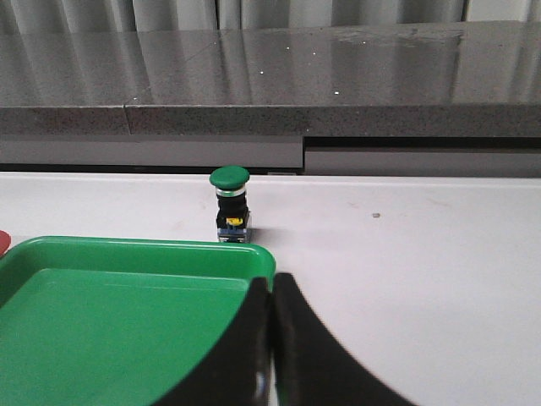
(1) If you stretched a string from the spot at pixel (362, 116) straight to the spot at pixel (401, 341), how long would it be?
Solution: 0.270 metres.
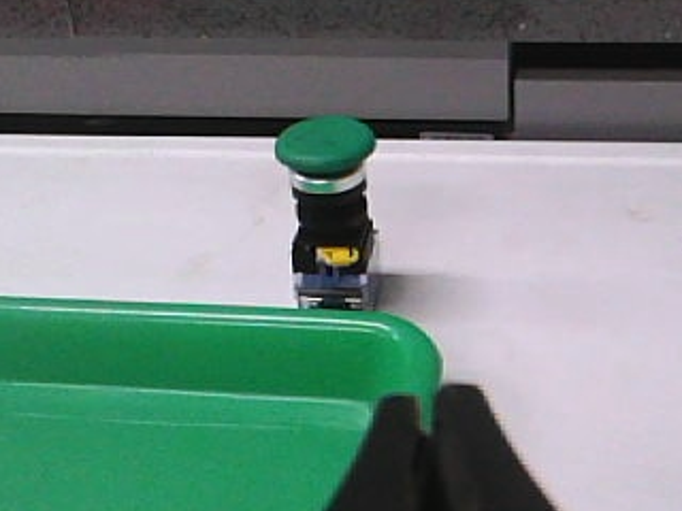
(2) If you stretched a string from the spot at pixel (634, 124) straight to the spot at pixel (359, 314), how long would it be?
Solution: 0.228 metres.
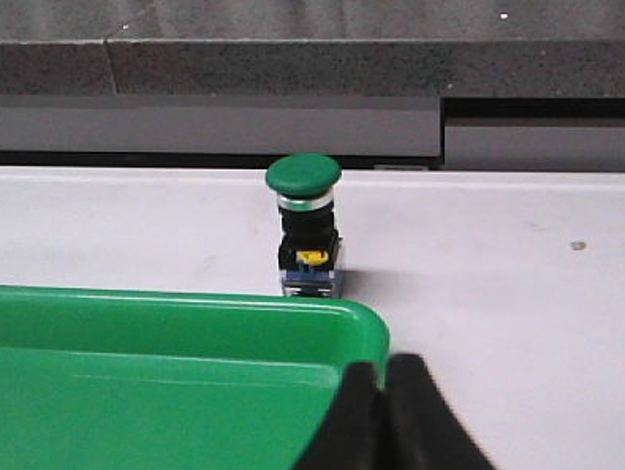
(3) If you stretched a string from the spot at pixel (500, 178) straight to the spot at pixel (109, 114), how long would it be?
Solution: 0.284 metres.
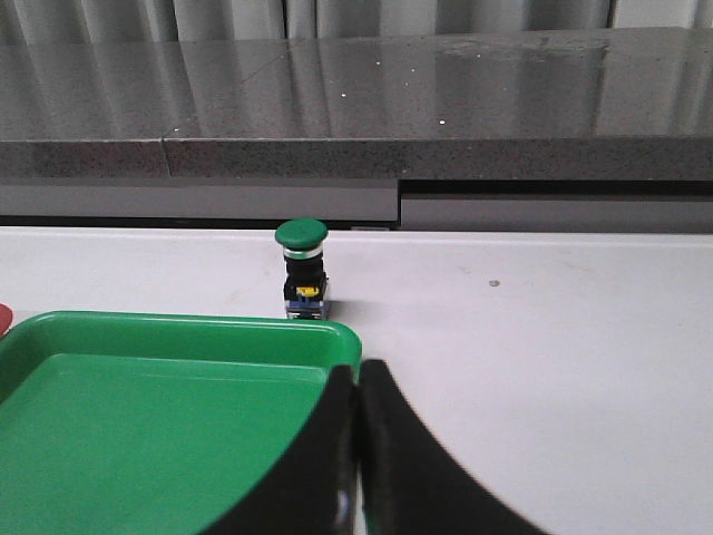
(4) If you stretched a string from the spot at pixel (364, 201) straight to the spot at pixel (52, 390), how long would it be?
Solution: 0.314 metres.
